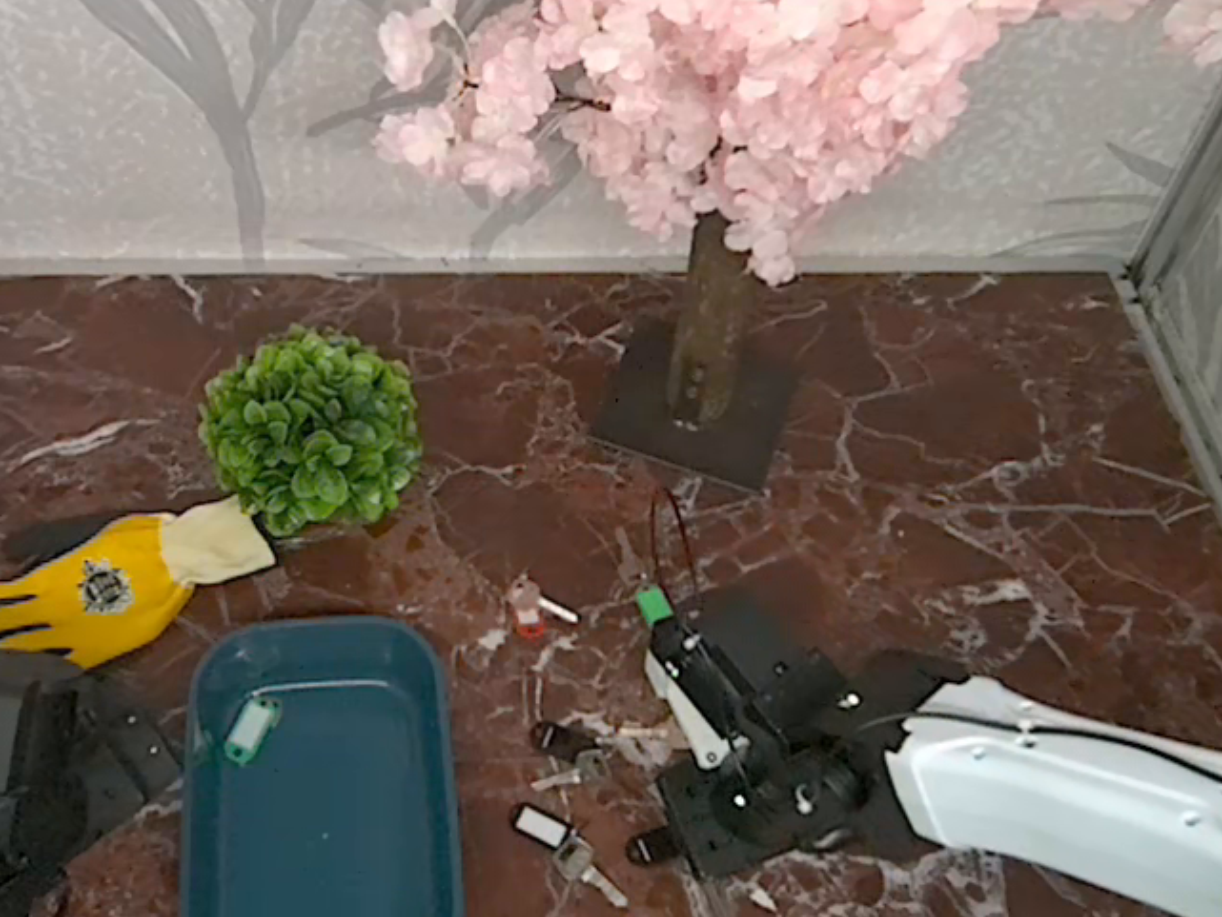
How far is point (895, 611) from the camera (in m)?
1.015
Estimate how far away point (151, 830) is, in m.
0.917
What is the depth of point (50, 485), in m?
1.091
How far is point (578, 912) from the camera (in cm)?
87.6
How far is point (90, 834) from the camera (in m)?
0.764
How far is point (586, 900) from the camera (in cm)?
88.5
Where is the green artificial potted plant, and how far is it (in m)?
(313, 427), 0.953 m
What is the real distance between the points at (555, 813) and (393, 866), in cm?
11.3
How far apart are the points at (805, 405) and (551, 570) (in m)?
0.274
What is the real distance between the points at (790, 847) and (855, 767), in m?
0.186
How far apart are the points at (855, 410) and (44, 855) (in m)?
0.735
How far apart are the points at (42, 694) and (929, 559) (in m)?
0.687
